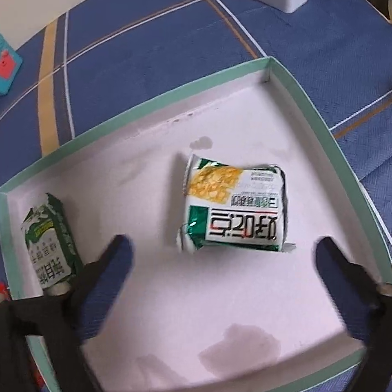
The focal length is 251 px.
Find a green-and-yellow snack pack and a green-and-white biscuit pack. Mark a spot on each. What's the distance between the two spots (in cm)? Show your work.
Green-and-yellow snack pack: pixel (237, 206), depth ≈ 14.7 cm
Green-and-white biscuit pack: pixel (47, 243), depth ≈ 15.3 cm
Offset across the image ≈ 14.8 cm
Depth offset = 15.3 - 14.7 = 0.6 cm
Straight-line distance = √(offset across the image² + depth offset²) = √(14.8² + 0.6²) = 14.8 cm
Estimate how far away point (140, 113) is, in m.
0.183
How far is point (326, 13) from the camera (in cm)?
22.9
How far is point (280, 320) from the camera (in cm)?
14.5
